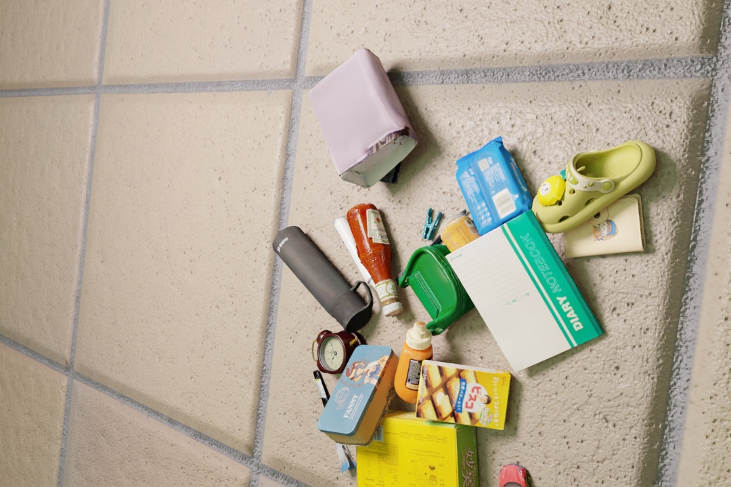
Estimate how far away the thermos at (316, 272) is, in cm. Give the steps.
Opposite edges: (278, 231), (367, 323)
Real size parallel to the image plane ≈ 24.1 cm
Size in the image = √((367 - 278)² + (323 - 231)²) = 128 px
Focal length ≈ 620 px
Distance = focal length · real size / size in the image = 620 · 24.1 / 128 = 116.7 cm
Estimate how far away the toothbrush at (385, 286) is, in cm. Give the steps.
Opposite edges: (343, 216), (397, 315)
Real size parallel to the image plane ≈ 20.5 cm
Size in the image = √((397 - 343)² + (315 - 216)²) = 113 px
Distance = focal length · real size / size in the image = 620 · 20.5 / 113 = 112.5 cm
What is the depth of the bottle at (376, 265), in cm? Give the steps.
Opposite edges: (360, 203), (395, 315)
Real size parallel to the image plane ≈ 20.8 cm
Size in the image = √((395 - 360)² + (315 - 203)²) = 117 px
Distance = focal length · real size / size in the image = 620 · 20.8 / 117 = 110.2 cm
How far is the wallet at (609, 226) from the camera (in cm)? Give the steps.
Opposite edges: (563, 234), (643, 227)
Real size parallel to the image plane ≈ 11.5 cm
Size in the image = √((643 - 563)² + (234 - 227)²) = 80 px
Distance = focal length · real size / size in the image = 620 · 11.5 / 80 = 89.1 cm
